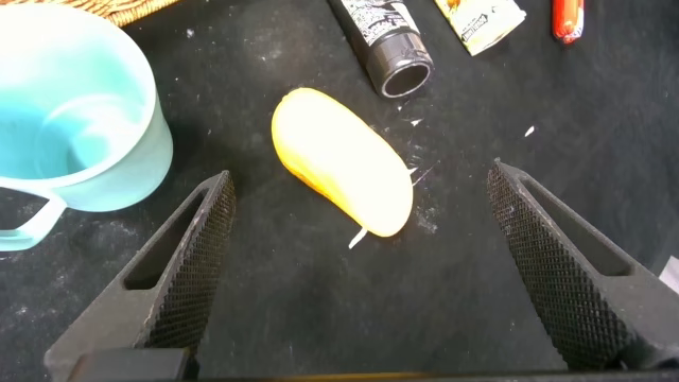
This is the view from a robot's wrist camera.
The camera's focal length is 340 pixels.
grip width for the mango = 5.6 centimeters
point-to-point distance the mug near [73, 117]–the mango near [342, 159] = 16.7 centimeters
viewer distance to the mango = 22.2 centimeters
object length the mango = 11.6 centimeters
